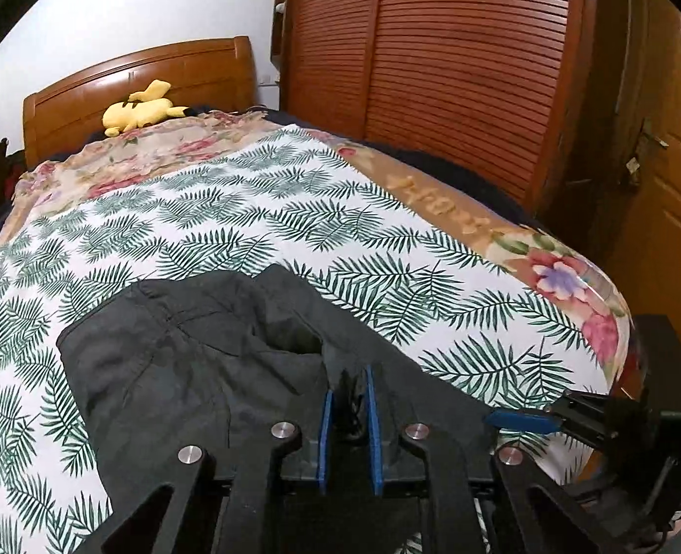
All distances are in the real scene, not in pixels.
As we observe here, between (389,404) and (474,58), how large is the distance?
0.84 meters

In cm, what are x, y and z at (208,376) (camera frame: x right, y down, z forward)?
(-11.6, 8.4, 23.8)

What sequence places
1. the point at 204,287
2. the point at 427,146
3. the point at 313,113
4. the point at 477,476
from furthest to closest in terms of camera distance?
the point at 313,113
the point at 427,146
the point at 204,287
the point at 477,476

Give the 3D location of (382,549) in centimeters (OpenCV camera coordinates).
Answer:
(2.8, 18.6, 14.5)

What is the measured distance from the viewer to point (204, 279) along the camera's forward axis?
34.1 cm

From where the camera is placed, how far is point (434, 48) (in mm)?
653

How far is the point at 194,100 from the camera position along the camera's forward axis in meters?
1.37

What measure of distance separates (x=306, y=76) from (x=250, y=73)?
0.57 metres

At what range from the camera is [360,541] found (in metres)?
0.14

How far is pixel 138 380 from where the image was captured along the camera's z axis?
0.22 metres

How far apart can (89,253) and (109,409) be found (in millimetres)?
427

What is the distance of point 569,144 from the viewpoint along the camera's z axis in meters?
0.48

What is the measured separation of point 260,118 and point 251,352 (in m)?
1.32

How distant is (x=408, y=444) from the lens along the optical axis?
6.8cm

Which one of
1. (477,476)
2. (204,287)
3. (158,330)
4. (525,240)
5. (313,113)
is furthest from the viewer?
(313,113)

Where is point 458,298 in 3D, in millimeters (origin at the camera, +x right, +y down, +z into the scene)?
(158, 27, 389)

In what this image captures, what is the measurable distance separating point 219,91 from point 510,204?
5.426ft

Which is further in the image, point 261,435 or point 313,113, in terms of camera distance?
point 313,113

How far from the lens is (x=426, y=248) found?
479 millimetres

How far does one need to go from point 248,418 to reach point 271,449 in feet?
0.55

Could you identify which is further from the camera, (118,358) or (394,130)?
(394,130)

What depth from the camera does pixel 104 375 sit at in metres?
0.21

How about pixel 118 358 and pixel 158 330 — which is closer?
pixel 118 358
